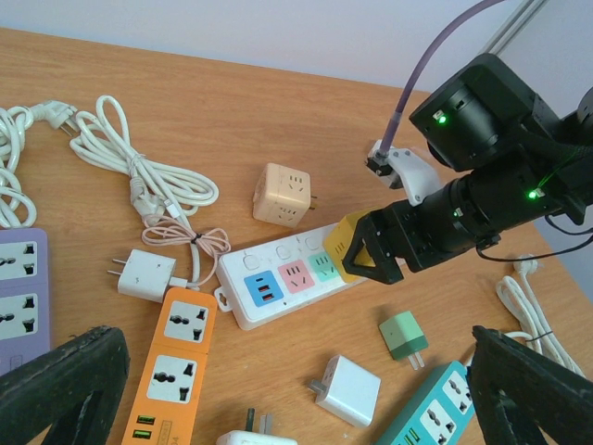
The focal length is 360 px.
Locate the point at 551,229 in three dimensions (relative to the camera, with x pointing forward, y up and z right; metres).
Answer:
(0.722, -0.019, 0.520)

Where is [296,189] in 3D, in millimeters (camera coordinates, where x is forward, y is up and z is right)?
(435, 36, 3)

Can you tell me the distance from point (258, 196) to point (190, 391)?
0.228 metres

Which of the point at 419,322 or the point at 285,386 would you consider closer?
the point at 285,386

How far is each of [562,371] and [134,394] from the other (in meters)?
0.324

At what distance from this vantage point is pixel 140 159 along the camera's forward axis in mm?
409

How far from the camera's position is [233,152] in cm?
51.1

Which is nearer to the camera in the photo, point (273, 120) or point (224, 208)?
point (224, 208)

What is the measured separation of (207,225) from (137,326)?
13.7cm

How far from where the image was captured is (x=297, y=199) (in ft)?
1.405

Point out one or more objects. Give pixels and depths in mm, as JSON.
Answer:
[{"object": "cube", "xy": [347, 244], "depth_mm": 400}]

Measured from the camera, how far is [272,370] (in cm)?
36.1

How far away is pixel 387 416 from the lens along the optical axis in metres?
0.379

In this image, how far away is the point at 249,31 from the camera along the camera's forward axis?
60.1 cm

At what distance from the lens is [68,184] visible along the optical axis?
38.9 centimetres

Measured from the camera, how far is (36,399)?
0.208ft

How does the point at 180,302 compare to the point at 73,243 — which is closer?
the point at 180,302

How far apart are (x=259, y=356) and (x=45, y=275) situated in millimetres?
206
